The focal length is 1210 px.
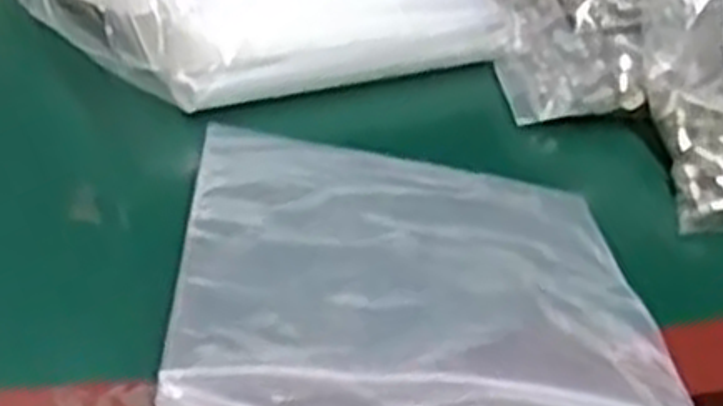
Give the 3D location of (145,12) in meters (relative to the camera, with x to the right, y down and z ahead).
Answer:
(-0.083, -0.074, 0.465)

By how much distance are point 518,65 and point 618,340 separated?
7.70 inches

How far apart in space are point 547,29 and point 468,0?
37 millimetres

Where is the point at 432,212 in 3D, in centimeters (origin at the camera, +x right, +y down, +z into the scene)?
(2.5, 0.3, 42.7)

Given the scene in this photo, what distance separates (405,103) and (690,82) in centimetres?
12.1

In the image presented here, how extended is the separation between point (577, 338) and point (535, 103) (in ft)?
0.60

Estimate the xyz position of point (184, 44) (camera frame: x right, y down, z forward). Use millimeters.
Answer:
(-68, -61, 460)

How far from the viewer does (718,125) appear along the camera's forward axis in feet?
1.66

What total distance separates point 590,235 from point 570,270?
4.1 cm

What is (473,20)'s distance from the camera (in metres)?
0.53

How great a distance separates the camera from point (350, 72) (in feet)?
1.64

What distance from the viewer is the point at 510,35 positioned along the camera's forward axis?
535 mm

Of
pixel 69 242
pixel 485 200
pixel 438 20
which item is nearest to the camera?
pixel 485 200

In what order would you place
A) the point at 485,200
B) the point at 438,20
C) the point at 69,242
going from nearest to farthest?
the point at 485,200 → the point at 438,20 → the point at 69,242

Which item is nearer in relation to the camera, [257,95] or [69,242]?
[257,95]

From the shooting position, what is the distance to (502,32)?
53.4cm

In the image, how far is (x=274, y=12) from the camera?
18.99 inches

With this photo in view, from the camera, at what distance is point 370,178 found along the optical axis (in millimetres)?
444

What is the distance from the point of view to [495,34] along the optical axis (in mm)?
532

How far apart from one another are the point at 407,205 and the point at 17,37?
1.099 ft

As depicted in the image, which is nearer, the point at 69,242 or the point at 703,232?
the point at 703,232

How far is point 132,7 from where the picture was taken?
1.525ft

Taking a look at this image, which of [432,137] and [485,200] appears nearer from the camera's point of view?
[485,200]
